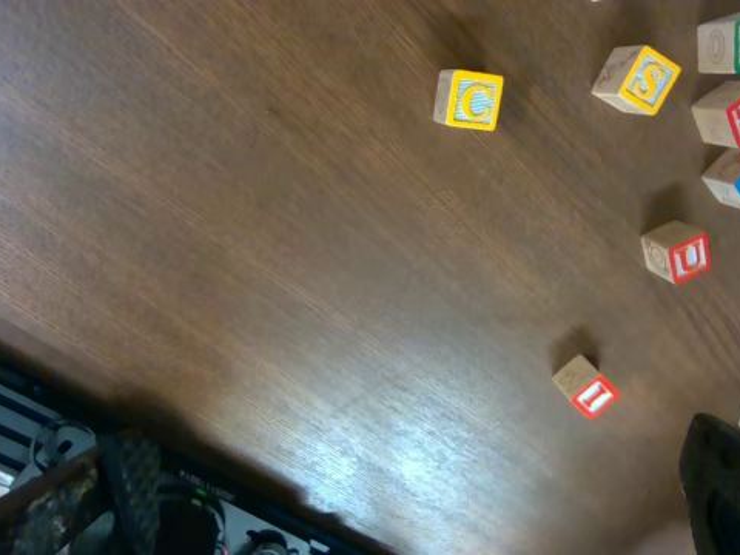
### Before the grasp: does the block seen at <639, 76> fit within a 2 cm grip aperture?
no

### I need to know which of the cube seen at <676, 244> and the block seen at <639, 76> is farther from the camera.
the cube

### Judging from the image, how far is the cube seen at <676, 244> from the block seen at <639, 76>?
117 mm

